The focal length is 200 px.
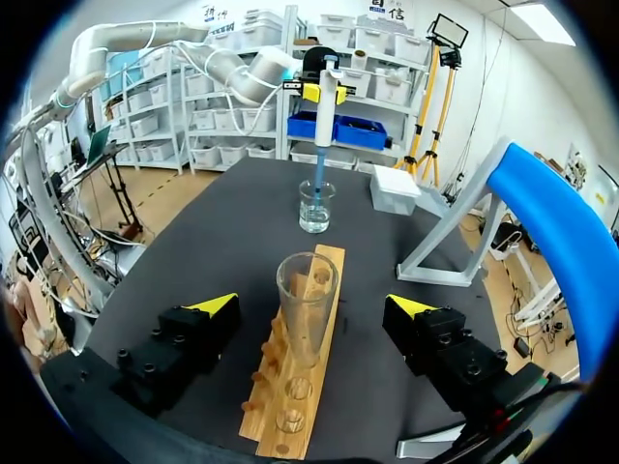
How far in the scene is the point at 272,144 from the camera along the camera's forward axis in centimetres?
209.3

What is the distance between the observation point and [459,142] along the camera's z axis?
5.799 feet

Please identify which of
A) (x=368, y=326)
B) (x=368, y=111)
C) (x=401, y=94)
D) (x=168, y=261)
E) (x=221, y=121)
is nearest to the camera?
(x=368, y=326)

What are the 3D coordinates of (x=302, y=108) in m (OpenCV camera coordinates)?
(-0.128, -1.298, 1.996)

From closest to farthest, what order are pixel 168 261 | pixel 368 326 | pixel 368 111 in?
pixel 368 326 < pixel 168 261 < pixel 368 111

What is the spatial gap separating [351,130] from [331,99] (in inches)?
56.08

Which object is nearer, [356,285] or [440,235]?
[440,235]

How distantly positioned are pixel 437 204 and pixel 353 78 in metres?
1.29

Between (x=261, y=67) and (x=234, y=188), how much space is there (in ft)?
1.06

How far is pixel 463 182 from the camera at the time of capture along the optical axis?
2.04m

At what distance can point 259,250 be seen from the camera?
13.58 inches

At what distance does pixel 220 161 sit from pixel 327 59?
2237 millimetres

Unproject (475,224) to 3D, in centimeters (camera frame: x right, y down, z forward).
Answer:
(191.6, -1.4, 186.4)

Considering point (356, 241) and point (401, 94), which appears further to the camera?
point (401, 94)

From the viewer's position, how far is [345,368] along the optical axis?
20.3 cm

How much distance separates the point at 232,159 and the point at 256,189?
173.6cm

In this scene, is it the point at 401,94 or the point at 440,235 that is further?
the point at 401,94

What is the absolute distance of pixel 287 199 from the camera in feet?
1.56

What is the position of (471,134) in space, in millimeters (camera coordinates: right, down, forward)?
(1823, -1054, 1656)

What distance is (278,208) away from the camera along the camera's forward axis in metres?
0.45

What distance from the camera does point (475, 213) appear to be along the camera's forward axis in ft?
6.66

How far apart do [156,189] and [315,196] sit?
239.3cm

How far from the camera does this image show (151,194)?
1.77 metres
